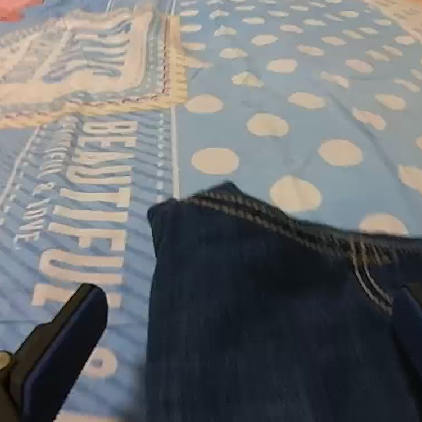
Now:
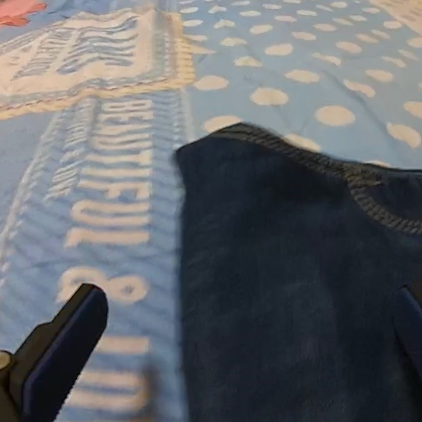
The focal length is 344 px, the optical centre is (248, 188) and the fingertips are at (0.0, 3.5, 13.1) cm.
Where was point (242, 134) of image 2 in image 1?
[228, 203]
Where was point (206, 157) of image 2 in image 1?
[184, 230]
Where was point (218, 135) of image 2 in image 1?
[199, 201]
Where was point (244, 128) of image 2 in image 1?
[230, 194]
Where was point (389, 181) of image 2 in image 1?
[400, 257]
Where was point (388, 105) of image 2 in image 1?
[399, 141]
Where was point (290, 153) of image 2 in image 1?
[285, 228]
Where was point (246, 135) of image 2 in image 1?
[232, 206]
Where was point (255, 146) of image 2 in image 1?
[242, 221]
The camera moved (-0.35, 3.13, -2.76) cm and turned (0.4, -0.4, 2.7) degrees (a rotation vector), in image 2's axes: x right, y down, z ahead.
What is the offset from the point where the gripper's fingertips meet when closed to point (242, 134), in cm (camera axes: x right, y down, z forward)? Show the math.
Same point in image 1: (228, 203)
Lens distortion: small
With the camera's turn undone = (228, 203) rotated by (-0.4, 0.4, -2.7) degrees = (231, 206)
Shift in y = 206 - 134 = 72 px
Pixels from centre = 206 - 188 = 18 px
Depth = (focal length × move down - pixels from centre × move ahead) / shift = (344 × 3.13 - 18 × (-2.76)) / 72 = (1076.72 - (-49.68)) / 72 = 1126.4 / 72 = 15.6 cm
Right of the camera = (x - centre x) × depth / focal length = (242 - 248) × 15.6 / 344 = -0.3 cm
Down from the camera = (y - centre y) × depth / focal length = (134 - 188) × 15.6 / 344 = -2.4 cm
From the fingertips = (right, down, depth) - fingertips = (-0.3, -2.4, 15.6) - (0.0, 3.5, 13.1) = (-0.3, -5.9, 2.5) cm
Between the fingers? no
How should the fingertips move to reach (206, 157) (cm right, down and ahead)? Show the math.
Same point in image 1: (184, 230)
Lens distortion: small
With the camera's turn undone = (184, 230) rotated by (-0.4, 0.4, -2.7) degrees = (189, 235)
Shift in y = 235 - 157 = 78 px
Pixels from centre = 235 - 188 = 47 px
Depth = (focal length × move down - pixels from centre × move ahead) / shift = (344 × 3.13 - 47 × (-2.76)) / 78 = (1076.72 - (-129.72)) / 78 = 1206.44 / 78 = 15.5 cm
Right of the camera = (x - centre x) × depth / focal length = (206 - 248) × 15.5 / 344 = -1.9 cm
Down from the camera = (y - centre y) × depth / focal length = (157 - 188) × 15.5 / 344 = -1.4 cm
From the fingertips = (right, down, depth) - fingertips = (-1.9, -1.4, 15.5) - (0.0, 3.5, 13.1) = (-1.9, -4.9, 2.4) cm
Between the fingers? no
